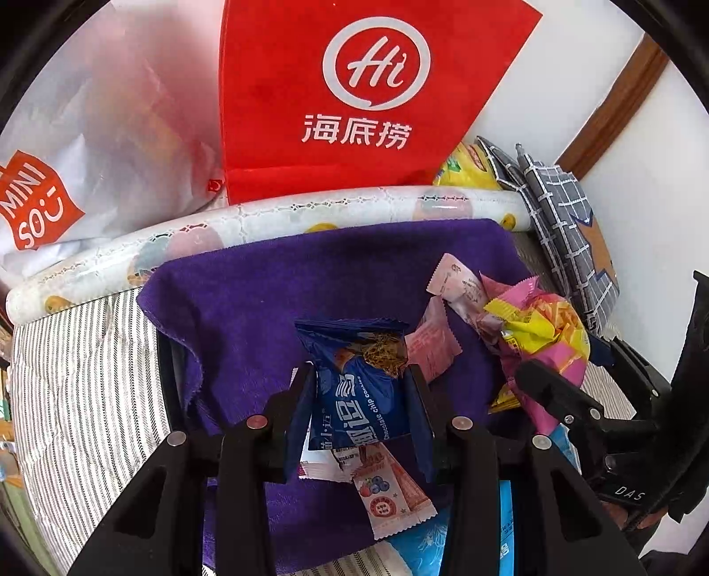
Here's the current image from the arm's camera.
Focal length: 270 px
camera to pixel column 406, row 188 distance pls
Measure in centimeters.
23.9 centimeters
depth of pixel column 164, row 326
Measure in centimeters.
13.7 centimeters
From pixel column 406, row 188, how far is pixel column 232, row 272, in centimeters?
17.1 centimeters
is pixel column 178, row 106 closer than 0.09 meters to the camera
No
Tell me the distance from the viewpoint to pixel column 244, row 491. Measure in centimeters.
4.8 centimeters
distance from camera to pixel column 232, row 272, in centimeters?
18.1 centimeters
